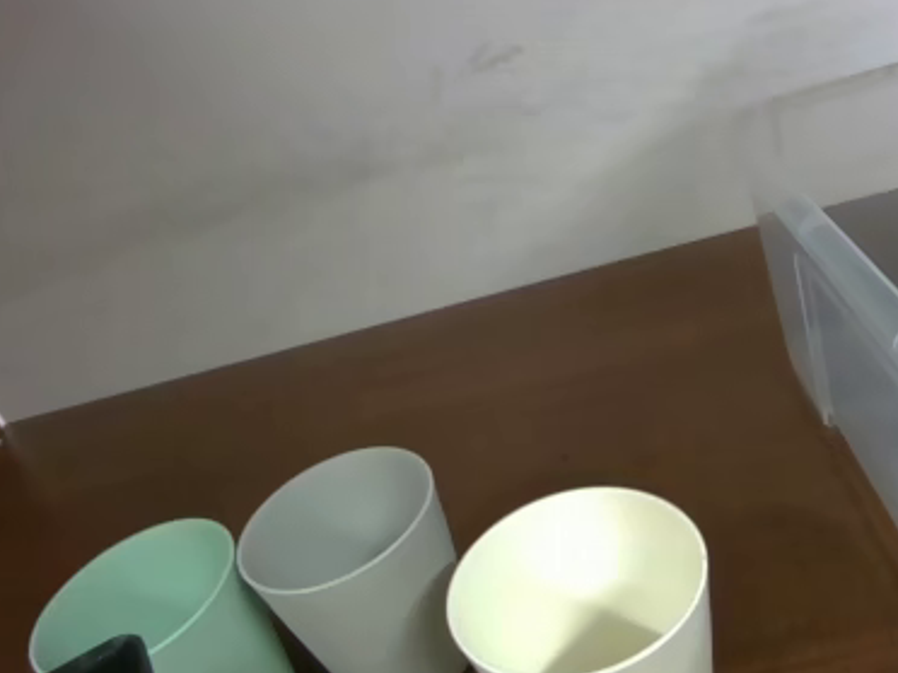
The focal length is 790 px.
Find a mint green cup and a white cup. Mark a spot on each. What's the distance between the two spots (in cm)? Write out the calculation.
Mint green cup: at (158, 589), depth ≈ 32.5 cm
White cup: at (343, 539), depth ≈ 33.2 cm
Difference across the image ≈ 7.9 cm
Depth difference = 33.2 − 32.5 = 0.7 cm
Straight-line distance = √(difference across the image² + depth difference²) = √(7.9² + 0.7²) = 7.9 cm
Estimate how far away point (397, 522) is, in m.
0.328
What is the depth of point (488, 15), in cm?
53.9
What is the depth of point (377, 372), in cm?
58.0
